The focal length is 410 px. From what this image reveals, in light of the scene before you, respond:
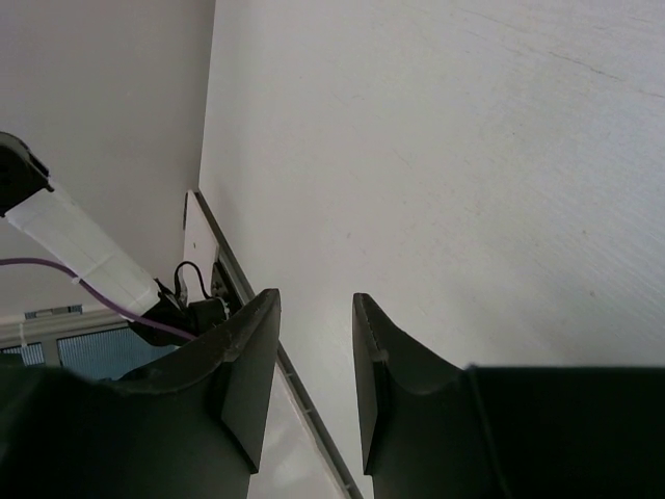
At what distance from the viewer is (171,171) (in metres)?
0.785

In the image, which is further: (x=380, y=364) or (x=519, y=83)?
(x=519, y=83)

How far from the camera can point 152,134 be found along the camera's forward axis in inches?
28.63

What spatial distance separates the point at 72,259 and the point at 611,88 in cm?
54.4

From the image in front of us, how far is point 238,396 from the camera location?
3.31 inches

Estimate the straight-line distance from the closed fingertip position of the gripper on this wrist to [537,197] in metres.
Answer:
0.137

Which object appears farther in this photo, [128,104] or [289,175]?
[128,104]

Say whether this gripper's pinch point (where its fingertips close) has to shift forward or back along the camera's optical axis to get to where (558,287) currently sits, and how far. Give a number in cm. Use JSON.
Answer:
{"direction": "forward", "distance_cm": 5.7}

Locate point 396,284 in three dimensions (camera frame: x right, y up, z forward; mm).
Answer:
(49, -22, 314)

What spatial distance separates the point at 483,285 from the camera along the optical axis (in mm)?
245

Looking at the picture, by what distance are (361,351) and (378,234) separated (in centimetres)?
22.9

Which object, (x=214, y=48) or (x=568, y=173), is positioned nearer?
(x=568, y=173)

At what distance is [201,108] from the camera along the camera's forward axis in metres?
0.736

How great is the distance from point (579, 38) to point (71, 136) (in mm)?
740

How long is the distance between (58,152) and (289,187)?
18.88 inches

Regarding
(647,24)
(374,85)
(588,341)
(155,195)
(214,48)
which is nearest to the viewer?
(647,24)

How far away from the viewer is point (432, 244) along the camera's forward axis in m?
0.277

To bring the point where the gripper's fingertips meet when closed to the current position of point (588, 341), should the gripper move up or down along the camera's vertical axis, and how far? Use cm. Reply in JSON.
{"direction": "down", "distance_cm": 2.5}

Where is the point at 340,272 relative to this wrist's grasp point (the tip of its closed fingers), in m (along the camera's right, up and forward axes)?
(0.013, 0.001, 0.230)

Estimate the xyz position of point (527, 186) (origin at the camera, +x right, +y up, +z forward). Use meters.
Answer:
(0.104, 0.037, 0.216)

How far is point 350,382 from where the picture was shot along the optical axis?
38.4 cm

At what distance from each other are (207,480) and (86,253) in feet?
1.672

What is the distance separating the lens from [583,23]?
185 millimetres

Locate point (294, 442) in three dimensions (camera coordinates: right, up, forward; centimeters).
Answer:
(-4.7, -23.0, 50.0)

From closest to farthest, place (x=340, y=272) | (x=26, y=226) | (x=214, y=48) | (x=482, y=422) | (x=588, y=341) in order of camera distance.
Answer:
1. (x=482, y=422)
2. (x=588, y=341)
3. (x=340, y=272)
4. (x=26, y=226)
5. (x=214, y=48)

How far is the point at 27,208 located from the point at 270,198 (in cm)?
26.6

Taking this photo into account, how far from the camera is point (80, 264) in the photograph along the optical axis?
0.496 m
